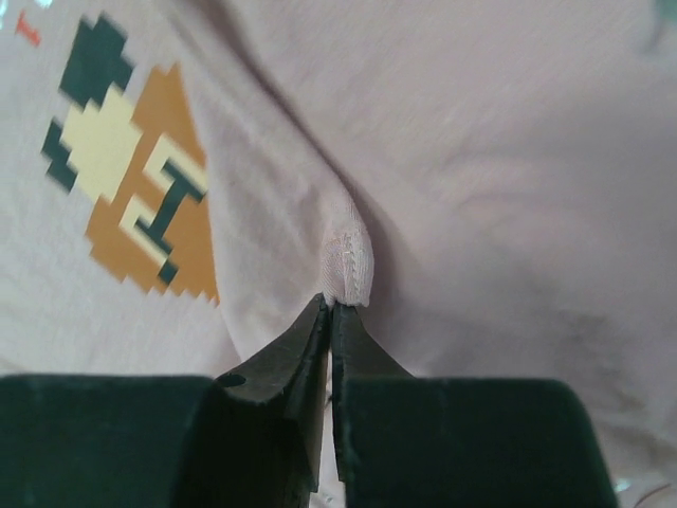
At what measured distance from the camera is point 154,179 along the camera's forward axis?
0.17 meters

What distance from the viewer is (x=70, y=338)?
23.7 centimetres

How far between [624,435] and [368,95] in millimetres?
148

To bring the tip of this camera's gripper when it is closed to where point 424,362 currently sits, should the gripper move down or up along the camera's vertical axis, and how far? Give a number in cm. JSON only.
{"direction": "down", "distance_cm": 2.5}

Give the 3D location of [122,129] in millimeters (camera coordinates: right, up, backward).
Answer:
(-92, 50, -169)

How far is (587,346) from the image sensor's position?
0.454ft

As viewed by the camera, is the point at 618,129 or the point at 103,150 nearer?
the point at 618,129

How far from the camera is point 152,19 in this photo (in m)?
0.15

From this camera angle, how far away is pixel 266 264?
164 mm

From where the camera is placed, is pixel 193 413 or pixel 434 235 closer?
pixel 193 413

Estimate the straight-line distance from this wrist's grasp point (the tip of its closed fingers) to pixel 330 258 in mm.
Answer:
16

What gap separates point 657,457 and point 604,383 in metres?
0.03

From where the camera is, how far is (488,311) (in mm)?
145

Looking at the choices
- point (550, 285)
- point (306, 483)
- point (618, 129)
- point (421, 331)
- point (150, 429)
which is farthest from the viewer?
point (421, 331)

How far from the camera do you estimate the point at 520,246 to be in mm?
133

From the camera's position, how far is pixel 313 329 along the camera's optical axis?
0.11 m

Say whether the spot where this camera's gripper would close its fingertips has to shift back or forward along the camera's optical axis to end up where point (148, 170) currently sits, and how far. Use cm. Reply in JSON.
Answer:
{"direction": "forward", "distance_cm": 2.3}

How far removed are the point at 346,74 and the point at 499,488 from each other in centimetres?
12.7

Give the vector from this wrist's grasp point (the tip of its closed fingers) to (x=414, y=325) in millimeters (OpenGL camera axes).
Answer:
(31, -9, -8)

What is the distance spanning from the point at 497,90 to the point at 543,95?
0.041 feet

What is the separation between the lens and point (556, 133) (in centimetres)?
11.8

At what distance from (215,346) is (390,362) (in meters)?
0.13

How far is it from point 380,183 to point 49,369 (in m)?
0.25

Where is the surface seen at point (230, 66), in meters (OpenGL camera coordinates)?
(-0.040, 0.063, -0.141)

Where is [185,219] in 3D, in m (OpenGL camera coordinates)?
(-0.068, 0.014, -0.175)

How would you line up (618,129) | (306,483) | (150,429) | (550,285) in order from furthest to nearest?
(550,285) → (618,129) → (306,483) → (150,429)

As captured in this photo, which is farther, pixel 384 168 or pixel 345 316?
pixel 384 168
